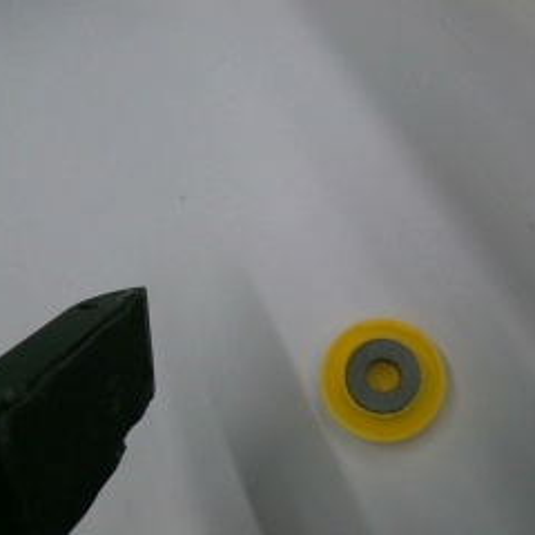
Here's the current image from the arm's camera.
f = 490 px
(1) Is the small yellow-rimmed wheel too wide to fit between gripper fingers opened all the way to 7 cm? (yes/no)
Solution: no
(2) Is the small yellow disc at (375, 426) narrow enough to be grasped by fingers that can open only to 6.5 cm? (yes/no)
Solution: yes
(3) What camera-frame translation would place the small yellow-rimmed wheel at (382, 368) exactly where the small yellow disc at (375, 426) is (left/right, up/down, forward/back)? Use centimetres. Positive means right and up and forward.
Solution: [-0.2, -1.2, -0.7]
